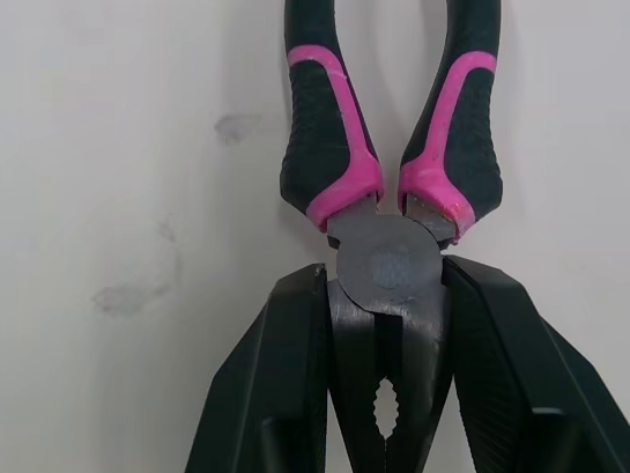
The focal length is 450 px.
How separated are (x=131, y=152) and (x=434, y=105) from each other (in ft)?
0.28

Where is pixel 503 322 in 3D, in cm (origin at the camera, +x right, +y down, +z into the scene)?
(2.8, 1.3, 6.5)

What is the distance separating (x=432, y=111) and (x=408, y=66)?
0.05 meters

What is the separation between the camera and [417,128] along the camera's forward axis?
0.10 m

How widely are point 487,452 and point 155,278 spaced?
0.295 feet

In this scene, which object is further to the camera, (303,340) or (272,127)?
(272,127)

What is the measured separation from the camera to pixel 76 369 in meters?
0.12

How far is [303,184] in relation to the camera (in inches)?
3.68

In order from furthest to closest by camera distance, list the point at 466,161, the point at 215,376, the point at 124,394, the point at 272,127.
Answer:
the point at 272,127 → the point at 124,394 → the point at 466,161 → the point at 215,376

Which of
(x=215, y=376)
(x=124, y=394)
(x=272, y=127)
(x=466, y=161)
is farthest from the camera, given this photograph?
(x=272, y=127)

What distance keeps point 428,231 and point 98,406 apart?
89 mm

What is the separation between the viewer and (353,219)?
0.294 ft

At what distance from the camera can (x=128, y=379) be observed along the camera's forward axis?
0.12 metres

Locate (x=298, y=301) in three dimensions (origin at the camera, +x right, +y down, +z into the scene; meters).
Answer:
(-0.003, 0.010, 0.074)

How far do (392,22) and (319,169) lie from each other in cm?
7.3

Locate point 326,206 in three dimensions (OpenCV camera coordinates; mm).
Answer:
(2, -6, 91)

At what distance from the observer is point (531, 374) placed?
59mm

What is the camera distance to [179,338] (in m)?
0.12

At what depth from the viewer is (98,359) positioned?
0.12m

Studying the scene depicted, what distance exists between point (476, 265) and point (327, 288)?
29mm

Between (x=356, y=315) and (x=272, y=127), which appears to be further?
(x=272, y=127)

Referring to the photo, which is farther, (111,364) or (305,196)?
(111,364)

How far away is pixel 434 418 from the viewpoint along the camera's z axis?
79 millimetres
